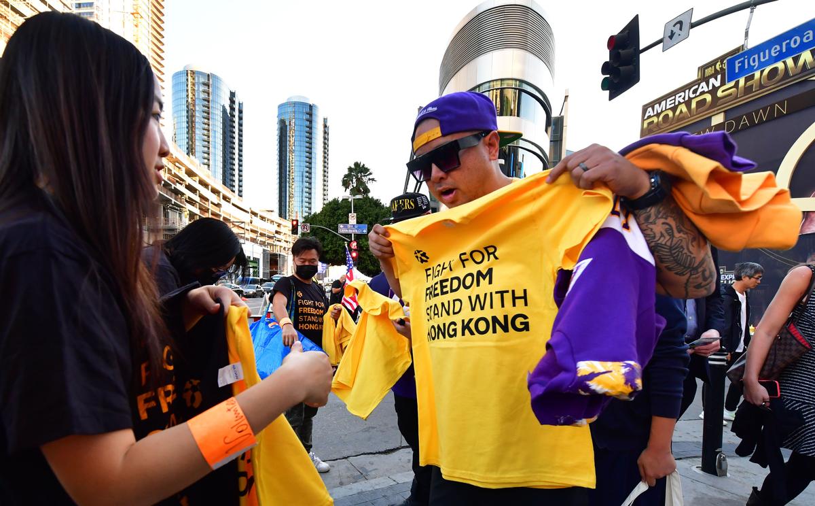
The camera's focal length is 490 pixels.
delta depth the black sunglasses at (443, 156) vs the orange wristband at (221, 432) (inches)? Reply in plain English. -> It's 18 in deeper.
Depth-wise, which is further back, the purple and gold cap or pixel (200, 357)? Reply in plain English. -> I'd go with the purple and gold cap.
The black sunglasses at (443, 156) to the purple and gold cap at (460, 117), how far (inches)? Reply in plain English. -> Around 4 in, point to point.
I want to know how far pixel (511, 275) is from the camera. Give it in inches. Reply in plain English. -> 33 in, roughly.
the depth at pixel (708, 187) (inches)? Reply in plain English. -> Approximately 27 in.
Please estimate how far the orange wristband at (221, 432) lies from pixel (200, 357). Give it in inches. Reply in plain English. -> Just about 13 in.
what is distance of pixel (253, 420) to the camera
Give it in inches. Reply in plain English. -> Its depth is about 23 in.
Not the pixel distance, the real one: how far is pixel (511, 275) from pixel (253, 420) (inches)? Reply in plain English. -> Roughly 19 in.
